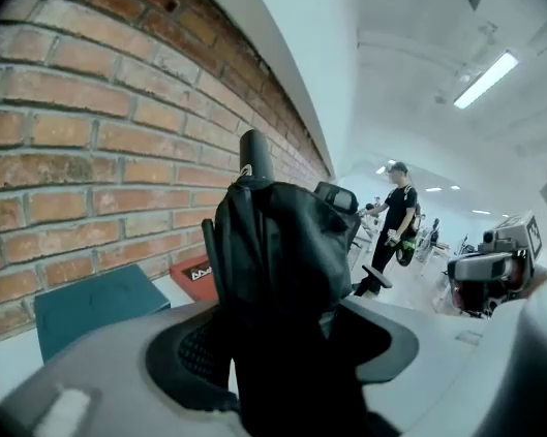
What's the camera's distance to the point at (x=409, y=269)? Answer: Around 2.970 metres
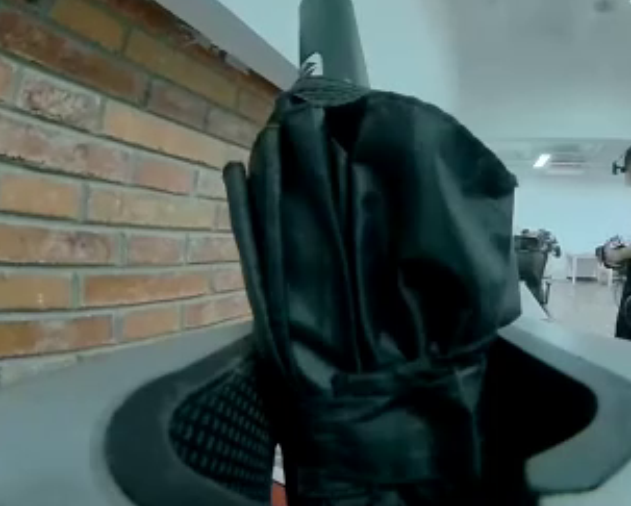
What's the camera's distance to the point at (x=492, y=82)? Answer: Around 2.303 metres
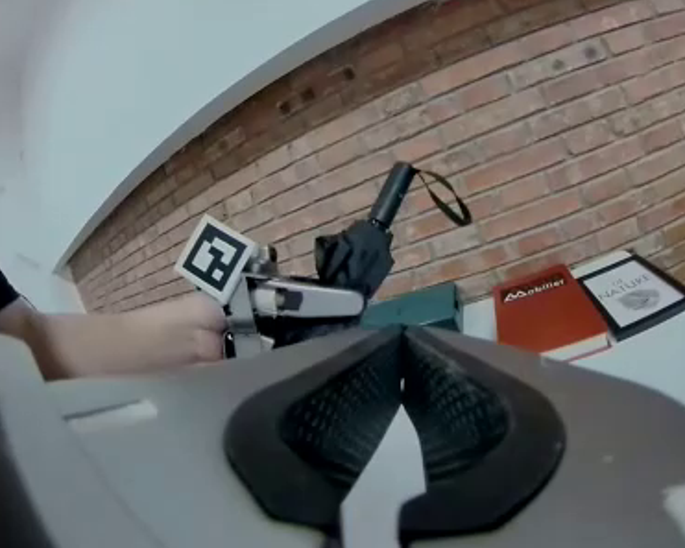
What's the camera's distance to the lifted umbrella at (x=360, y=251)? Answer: Around 0.300 metres
